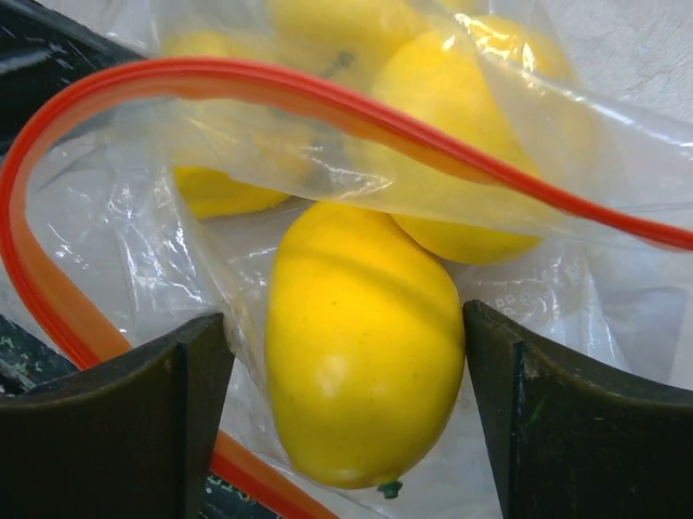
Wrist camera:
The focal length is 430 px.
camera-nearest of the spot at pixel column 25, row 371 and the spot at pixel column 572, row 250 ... the spot at pixel column 572, row 250
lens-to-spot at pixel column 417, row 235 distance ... 13.7 centimetres
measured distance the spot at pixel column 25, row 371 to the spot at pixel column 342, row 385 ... 24.7 centimetres
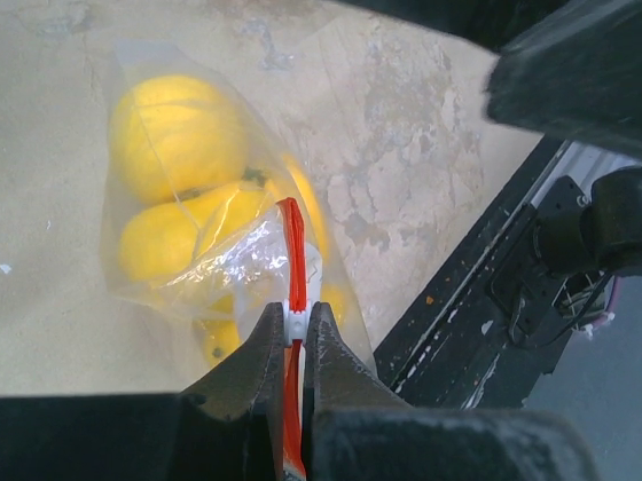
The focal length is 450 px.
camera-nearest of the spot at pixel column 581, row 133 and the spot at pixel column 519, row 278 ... the spot at pixel column 581, row 133
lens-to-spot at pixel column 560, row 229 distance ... 44.0 centimetres
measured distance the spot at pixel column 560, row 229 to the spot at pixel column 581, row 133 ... 40.4 centimetres
